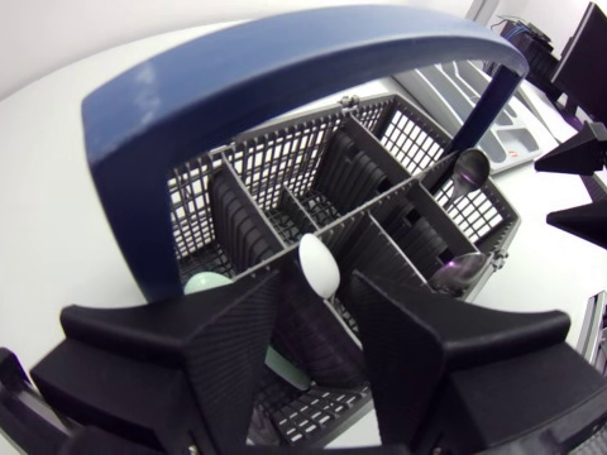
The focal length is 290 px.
From the viewpoint of this photo, pixel (459,78) is fifty-two centimetres away.
Looking through the camera, pixel (502,209) is about eighteen centimetres away.
The distance between the lens and pixel (118,268) is twenty-one centimetres.
The camera depth at pixel (540,137) is fifty-six centimetres.
